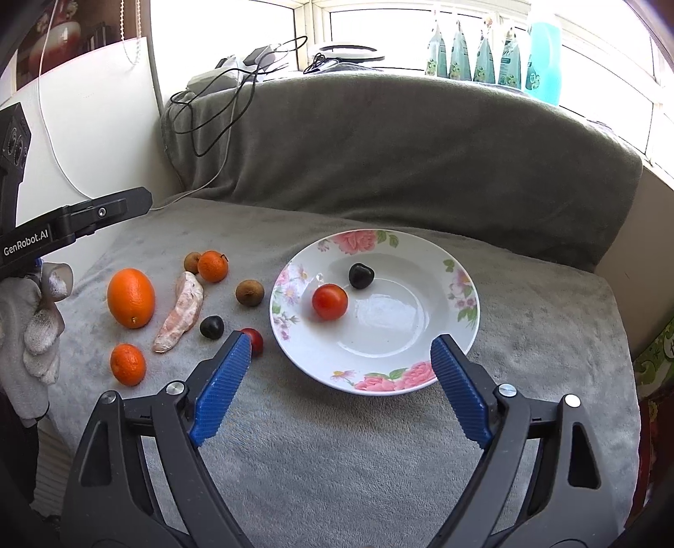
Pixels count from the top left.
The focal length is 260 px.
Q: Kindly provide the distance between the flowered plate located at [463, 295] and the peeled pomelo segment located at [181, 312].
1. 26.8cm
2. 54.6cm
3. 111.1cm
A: 1.
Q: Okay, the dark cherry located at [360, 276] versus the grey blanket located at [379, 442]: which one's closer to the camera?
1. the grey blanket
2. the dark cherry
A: 1.
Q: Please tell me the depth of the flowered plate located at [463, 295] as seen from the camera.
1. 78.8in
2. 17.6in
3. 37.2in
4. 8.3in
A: 4.
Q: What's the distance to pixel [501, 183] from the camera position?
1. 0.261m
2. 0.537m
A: 1.
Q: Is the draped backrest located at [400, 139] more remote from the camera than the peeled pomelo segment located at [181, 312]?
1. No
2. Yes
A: 2.
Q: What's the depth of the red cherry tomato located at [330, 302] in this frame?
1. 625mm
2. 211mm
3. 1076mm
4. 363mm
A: 2.
